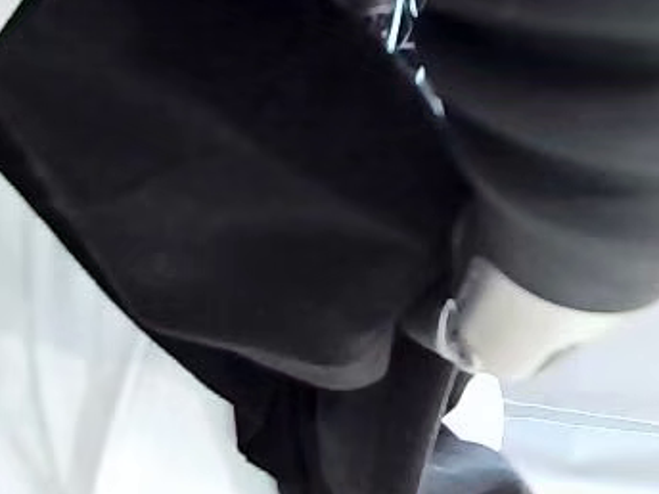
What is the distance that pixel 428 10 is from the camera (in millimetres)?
60

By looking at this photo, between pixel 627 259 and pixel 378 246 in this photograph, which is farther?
pixel 378 246

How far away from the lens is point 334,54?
83 millimetres

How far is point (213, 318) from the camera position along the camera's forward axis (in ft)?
0.346

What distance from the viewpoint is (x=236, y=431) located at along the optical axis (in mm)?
189

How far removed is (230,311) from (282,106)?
3.9cm

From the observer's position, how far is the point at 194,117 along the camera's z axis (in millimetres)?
91

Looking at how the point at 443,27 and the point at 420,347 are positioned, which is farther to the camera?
the point at 420,347

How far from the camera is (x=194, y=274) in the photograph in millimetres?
105

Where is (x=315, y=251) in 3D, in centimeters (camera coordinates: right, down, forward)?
(-0.2, 0.1, 9.7)

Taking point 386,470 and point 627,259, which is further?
point 386,470

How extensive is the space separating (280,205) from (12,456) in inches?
6.80

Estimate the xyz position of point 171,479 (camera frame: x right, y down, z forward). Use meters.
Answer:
(-0.053, 0.078, 0.196)

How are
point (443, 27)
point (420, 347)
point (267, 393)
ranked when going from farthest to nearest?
1. point (267, 393)
2. point (420, 347)
3. point (443, 27)

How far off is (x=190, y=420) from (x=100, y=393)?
29mm

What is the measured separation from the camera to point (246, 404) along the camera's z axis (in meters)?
0.178

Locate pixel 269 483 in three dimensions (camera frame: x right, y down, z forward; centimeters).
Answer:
(-2.2, 8.4, 20.9)

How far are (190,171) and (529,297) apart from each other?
5.7 cm

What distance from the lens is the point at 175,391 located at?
18.1 cm

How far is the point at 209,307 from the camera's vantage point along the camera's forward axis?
105 mm

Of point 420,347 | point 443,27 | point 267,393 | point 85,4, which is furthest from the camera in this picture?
point 267,393

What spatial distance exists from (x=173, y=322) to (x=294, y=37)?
0.058 m

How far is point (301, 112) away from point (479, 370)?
0.052 meters
